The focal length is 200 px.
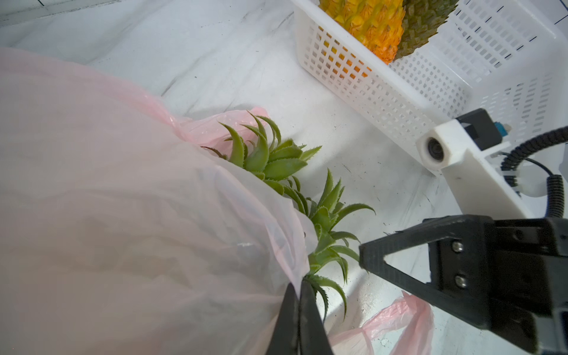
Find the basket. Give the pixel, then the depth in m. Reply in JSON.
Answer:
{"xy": [368, 89], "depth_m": 0.227}

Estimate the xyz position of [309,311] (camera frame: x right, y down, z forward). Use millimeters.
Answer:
(7, 46, 74)

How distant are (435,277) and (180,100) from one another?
0.986ft

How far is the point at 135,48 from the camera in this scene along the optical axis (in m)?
0.239

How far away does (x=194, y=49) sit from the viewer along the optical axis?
256 millimetres

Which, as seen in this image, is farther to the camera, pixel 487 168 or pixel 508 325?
pixel 487 168

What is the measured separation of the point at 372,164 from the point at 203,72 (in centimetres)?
25.1

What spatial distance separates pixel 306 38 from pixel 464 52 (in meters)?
0.293

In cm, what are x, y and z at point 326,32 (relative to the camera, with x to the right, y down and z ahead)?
(3.5, -13.7, 20.0)

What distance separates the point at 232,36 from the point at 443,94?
34.5 centimetres

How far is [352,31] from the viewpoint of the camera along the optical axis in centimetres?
21.3

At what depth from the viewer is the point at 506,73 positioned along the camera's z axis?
313 millimetres

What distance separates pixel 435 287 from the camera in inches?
5.72

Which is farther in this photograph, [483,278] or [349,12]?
[349,12]

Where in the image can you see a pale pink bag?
(123, 215)

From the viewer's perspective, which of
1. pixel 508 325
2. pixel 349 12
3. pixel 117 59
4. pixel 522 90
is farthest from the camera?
pixel 522 90

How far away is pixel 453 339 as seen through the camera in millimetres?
253

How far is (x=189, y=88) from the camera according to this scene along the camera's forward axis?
24.3cm

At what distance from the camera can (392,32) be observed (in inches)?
8.72
